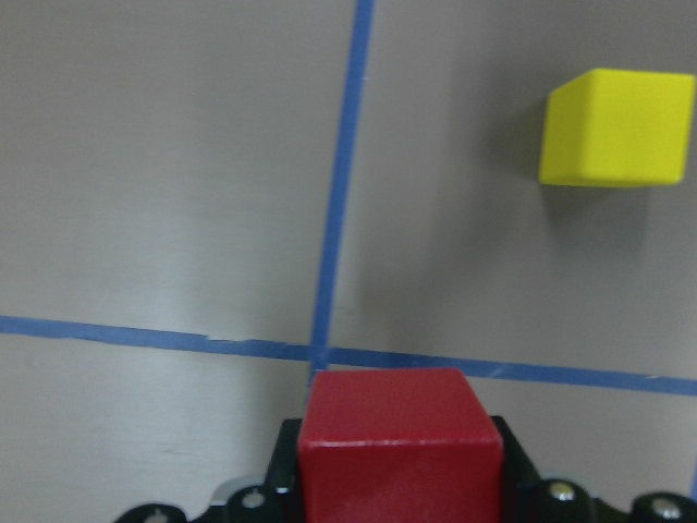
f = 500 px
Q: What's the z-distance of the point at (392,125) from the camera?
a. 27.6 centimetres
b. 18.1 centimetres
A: a.
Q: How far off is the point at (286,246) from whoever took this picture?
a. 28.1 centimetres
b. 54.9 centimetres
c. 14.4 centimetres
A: a.
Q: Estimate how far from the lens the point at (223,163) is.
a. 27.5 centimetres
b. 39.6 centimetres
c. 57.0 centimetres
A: a.
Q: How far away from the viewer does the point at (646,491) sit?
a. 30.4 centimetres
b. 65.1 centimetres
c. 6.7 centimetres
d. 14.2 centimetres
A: a.
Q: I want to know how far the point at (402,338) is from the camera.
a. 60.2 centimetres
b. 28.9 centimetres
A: b.
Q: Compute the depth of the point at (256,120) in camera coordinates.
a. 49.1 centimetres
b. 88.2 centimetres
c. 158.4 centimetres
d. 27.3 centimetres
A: d.
